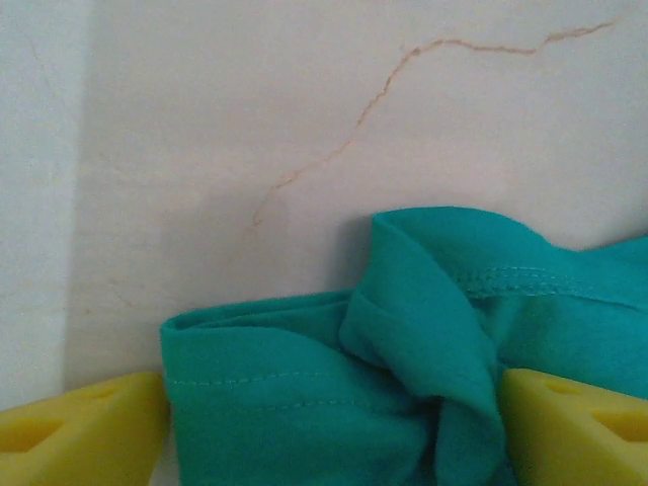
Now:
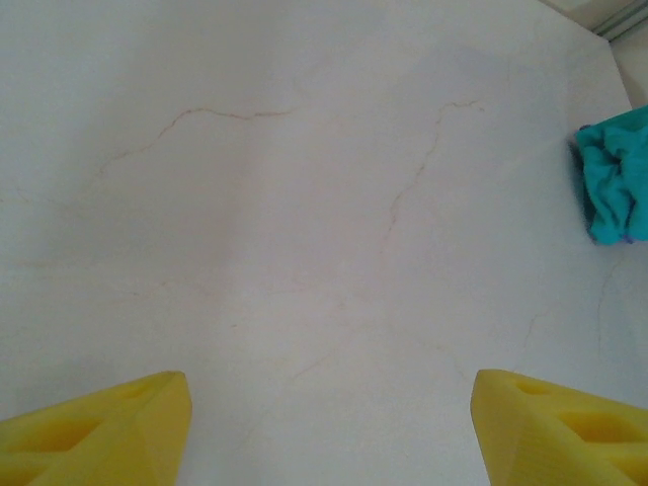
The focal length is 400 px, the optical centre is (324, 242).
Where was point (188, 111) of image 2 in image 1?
[418, 53]
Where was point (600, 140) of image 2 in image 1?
out of view
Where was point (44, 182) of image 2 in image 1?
[155, 261]
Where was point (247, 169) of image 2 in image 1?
[527, 177]
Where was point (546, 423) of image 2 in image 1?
on the gripper
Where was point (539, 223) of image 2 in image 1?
out of view
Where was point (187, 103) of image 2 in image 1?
[416, 32]
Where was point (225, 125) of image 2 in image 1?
[489, 76]
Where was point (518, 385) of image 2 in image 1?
on the gripper
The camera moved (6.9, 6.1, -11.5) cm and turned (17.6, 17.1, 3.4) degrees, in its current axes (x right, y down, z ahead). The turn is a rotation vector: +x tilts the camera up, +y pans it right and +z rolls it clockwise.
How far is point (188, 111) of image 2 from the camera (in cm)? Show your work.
In image 1: (418, 53)
Lens distortion: small
Without the rotation = (418, 53) rotated by (-17.6, -17.1, -3.4) degrees = (287, 190)
Shift in x = 287 - 188 = 99 px
Pixels from centre = 287 - 324 = -37 px
Depth = (focal length * move right - pixels from centre * move ahead) / shift = (400 * 6.9 - (-37) * (-11.5)) / 99 = (2760 - 425.5) / 99 = 2334.5 / 99 = 23.6 cm
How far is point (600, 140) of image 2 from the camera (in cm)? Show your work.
In image 1: out of view, so can't triangulate
Depth ~ 46.2 cm
